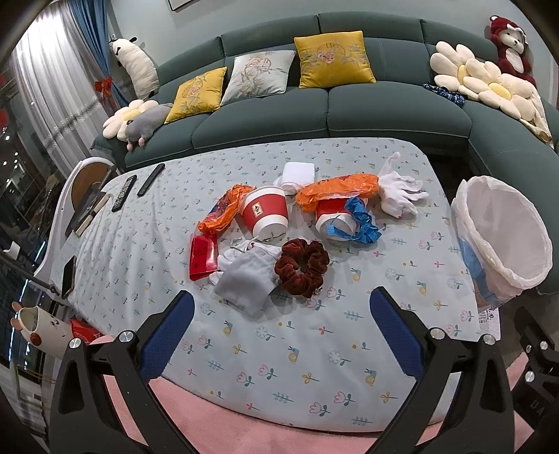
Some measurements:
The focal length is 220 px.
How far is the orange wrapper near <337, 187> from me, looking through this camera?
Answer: The depth of the orange wrapper near <337, 187> is 31 centimetres.
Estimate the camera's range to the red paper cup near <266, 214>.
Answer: From the lens, the red paper cup near <266, 214> is about 34 centimetres away.
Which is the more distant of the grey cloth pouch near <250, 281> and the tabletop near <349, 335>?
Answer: Checking the grey cloth pouch near <250, 281> against the tabletop near <349, 335>, the farther from the camera turns out to be the grey cloth pouch.
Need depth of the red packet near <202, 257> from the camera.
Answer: In camera coordinates, the red packet near <202, 257> has a depth of 34 centimetres.
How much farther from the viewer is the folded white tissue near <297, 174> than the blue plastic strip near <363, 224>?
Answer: Relative to the camera, the folded white tissue near <297, 174> is deeper than the blue plastic strip near <363, 224> by 12 centimetres.
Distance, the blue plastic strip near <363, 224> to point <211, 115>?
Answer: The 3D distance between the blue plastic strip near <363, 224> and point <211, 115> comes to 114 centimetres.
